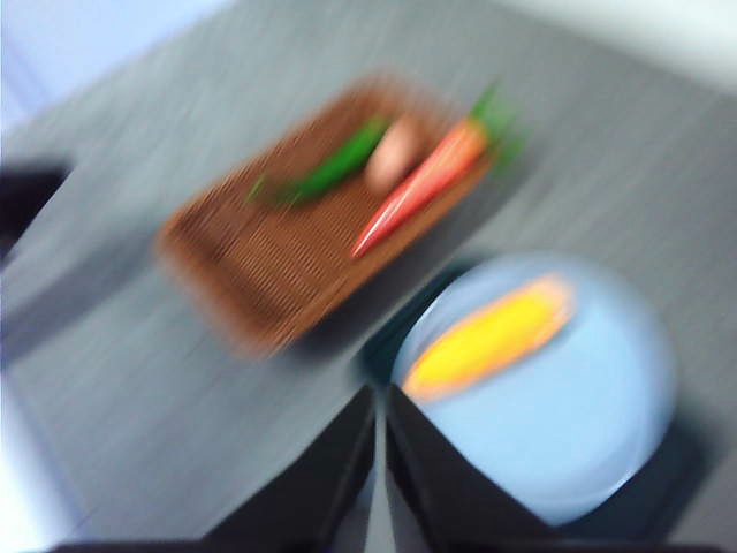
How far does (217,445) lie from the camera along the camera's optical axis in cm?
43.1

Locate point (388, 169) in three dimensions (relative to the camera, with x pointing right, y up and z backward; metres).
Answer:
(0.011, 0.105, -0.520)

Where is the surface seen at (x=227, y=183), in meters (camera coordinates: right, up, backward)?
(-0.151, 0.092, -0.522)

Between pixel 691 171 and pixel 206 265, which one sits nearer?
pixel 206 265

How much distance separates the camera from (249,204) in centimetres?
54.3

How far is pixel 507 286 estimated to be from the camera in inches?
18.65

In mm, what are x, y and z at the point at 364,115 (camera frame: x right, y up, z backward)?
(-15, 181, -590)

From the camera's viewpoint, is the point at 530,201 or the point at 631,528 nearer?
the point at 631,528

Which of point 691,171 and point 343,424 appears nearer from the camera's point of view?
point 343,424

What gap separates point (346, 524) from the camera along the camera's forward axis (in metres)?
0.080

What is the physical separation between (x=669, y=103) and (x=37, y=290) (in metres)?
0.737

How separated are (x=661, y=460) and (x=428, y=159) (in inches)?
12.30

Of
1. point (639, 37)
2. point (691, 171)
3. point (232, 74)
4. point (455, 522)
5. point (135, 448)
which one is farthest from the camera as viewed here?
point (232, 74)

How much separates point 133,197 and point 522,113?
1.564 ft

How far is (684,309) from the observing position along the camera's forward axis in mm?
460

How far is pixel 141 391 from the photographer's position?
46.8 centimetres

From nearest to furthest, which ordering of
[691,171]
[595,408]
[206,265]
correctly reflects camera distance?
[595,408] < [206,265] < [691,171]

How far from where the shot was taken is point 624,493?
0.377 m

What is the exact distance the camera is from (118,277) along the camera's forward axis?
1.804ft

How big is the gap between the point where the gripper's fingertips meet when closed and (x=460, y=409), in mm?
317

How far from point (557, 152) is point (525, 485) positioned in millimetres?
370

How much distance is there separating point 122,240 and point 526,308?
17.31 inches

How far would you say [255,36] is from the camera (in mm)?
789

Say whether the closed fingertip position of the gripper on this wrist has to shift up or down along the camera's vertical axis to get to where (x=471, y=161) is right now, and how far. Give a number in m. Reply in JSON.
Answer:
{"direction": "up", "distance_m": 0.136}

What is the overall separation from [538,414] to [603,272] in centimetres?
16.2

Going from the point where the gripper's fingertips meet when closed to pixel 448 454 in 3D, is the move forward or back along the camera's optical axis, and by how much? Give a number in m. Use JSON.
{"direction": "back", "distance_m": 0.036}

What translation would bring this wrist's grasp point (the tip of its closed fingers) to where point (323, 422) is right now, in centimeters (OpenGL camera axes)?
(-4.7, -9.3, -31.0)
